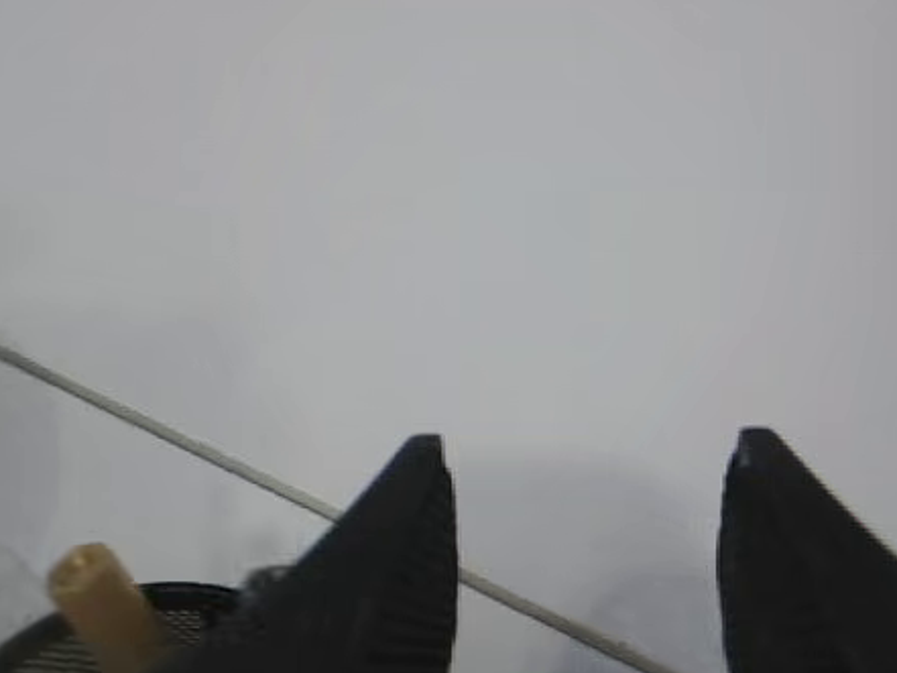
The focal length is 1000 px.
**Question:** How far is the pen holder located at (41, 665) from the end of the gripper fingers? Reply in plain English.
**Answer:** The Euclidean distance from the gripper fingertips to the pen holder located at (41, 665) is 5.4 in.

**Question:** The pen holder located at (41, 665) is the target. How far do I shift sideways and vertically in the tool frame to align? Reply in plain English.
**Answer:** To center the pen holder located at (41, 665) on the tool axis, the gripper moves 4.1 in to the left and 3.1 in down.

